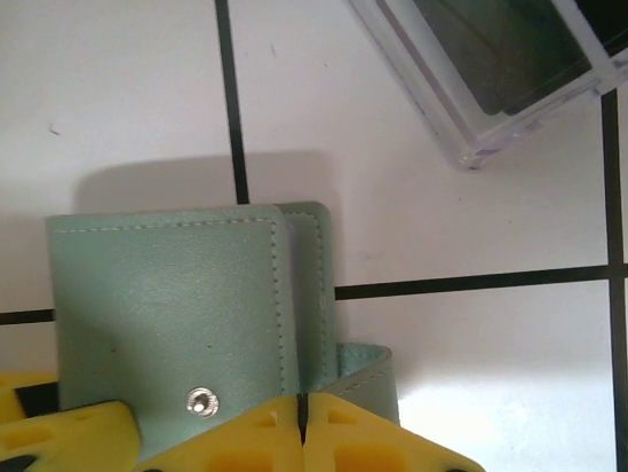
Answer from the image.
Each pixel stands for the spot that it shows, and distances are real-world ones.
Calculate the distance from point (614, 319) to point (399, 465).
Answer: 3.6 inches
How far is point (442, 148) from where the picture was taken?
Answer: 4.9 inches
Give the depth of point (399, 465) relative to the camera.
Answer: 2.6 inches
Estimate how far from the lens point (97, 101) is.
Answer: 5.2 inches
How far away does point (88, 46) sit from the point where this was shot?
Answer: 5.2 inches
